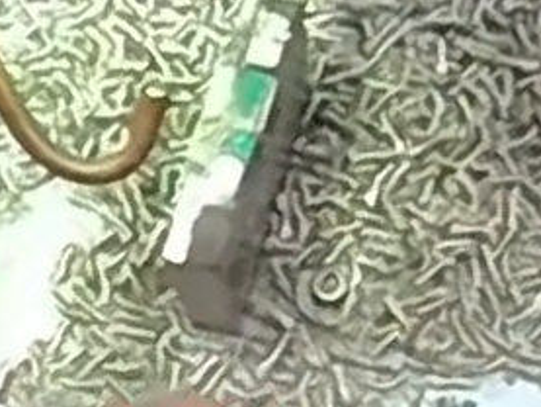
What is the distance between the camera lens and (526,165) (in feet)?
0.856

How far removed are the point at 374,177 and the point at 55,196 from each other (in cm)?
6.2

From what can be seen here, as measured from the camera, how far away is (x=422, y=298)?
0.828ft

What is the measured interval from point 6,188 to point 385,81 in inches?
3.00

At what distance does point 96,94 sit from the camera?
27.2cm

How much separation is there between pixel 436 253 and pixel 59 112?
7.9cm

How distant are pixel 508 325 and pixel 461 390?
0.015 meters

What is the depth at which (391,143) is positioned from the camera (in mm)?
258

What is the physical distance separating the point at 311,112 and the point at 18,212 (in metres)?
0.060

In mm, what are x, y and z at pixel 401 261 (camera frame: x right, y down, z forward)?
(24, 11, 253)

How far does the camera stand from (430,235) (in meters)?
0.255

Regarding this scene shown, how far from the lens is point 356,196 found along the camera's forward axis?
256 mm

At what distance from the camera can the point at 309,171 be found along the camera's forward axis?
258mm

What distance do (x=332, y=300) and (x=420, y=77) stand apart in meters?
0.047

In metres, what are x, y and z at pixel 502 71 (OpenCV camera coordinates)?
(0.045, -0.025, 0.266)

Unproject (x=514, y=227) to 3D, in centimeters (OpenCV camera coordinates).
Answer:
(4.6, 0.5, 25.7)

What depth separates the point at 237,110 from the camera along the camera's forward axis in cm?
22.7

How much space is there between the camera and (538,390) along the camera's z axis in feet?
0.815
